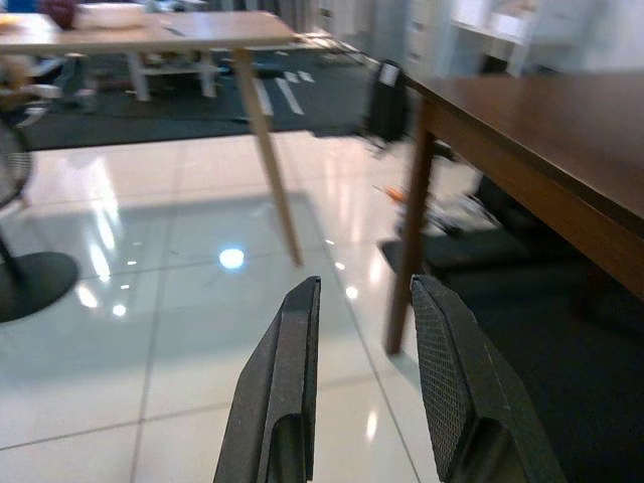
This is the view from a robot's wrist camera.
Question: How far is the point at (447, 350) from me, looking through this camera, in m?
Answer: 0.080 m

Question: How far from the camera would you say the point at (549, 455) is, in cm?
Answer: 6.4 cm

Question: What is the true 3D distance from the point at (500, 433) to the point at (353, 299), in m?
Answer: 1.146 m

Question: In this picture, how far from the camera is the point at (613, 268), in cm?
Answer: 38.2 cm

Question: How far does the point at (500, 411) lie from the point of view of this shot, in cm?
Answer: 6.6 cm

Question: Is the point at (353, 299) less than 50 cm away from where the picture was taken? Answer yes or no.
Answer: No

